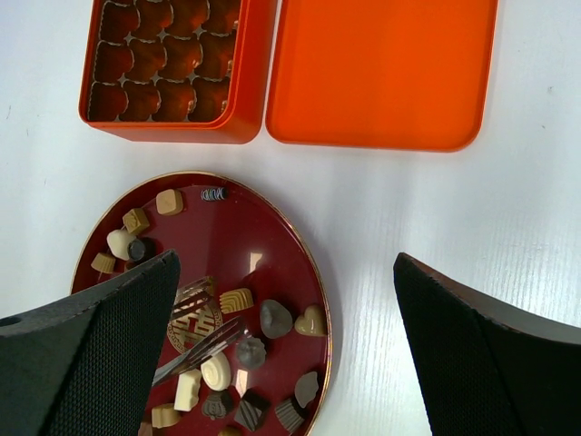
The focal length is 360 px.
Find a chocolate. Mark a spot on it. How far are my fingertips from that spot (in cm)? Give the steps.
Where the fingertips would meet: pixel (285, 260), depth ≈ 14.9 cm
Chocolate: pixel (251, 413), depth ≈ 31.2 cm
Ahead = object depth − fingertip depth = 31.2 − 14.9 = 16.3 cm
Right of the fingertips ≈ -3.3 cm
Down from the fingertips ≈ 15.5 cm
Total distance = √(ahead² + right² + down²) = √(16.3² + (-3.3)² + 15.5²) = 22.7 cm
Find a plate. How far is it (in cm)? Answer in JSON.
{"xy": [237, 240], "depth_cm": 34.7}
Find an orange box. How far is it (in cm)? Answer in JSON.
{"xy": [176, 68], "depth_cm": 34.2}
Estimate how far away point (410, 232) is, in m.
0.293
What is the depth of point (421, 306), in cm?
11.8
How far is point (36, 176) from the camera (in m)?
0.466
